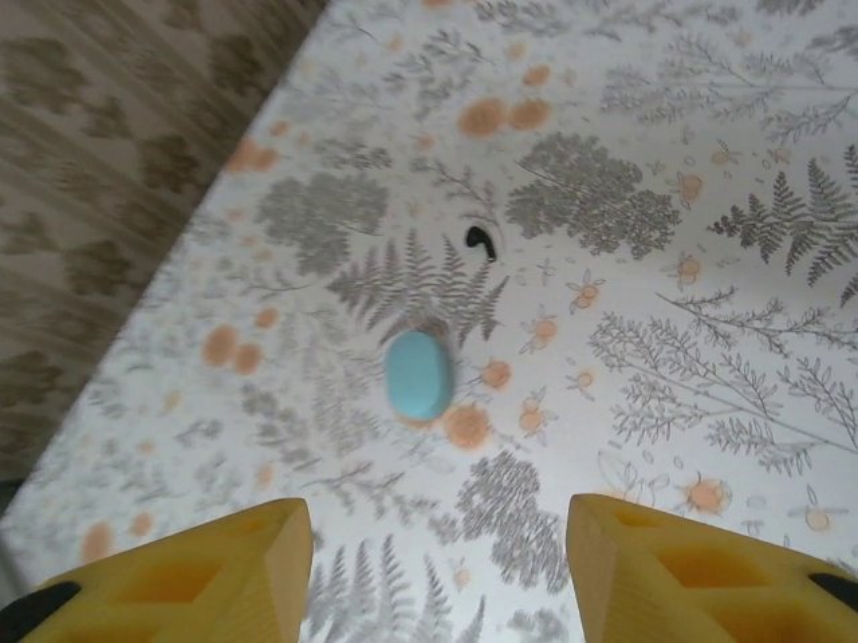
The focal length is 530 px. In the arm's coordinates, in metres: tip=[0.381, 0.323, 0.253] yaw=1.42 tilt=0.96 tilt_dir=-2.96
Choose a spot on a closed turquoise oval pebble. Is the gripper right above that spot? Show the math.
Closed turquoise oval pebble: at (418, 377)
Going straight down, the gripper lands at: (617, 550)
Gap right in the picture ≈ -0.104 m
Gap up in the picture ≈ 0.109 m
Picture right, in the arm's axes = (cos(yaw), sin(yaw)) = (cos(1.42), sin(1.42)) = (0.150, 0.989)
Picture up, in the arm's axes = (-sin(yaw), cos(yaw)) = (-0.989, 0.150)
Move = gap right × picture right + gap up × picture up = -0.104 × (0.150, 0.989) + 0.109 × (-0.989, 0.150) = (-0.123, -0.087) m
Goal = tip + move = (0.381, 0.323) + (-0.123, -0.087) = (0.258, 0.236) m
Length of the move = √((-0.123)² + (-0.087)²) = 0.151 m
Lined up (within 0.02 m)? 0.151 ≥ 0.02, so no
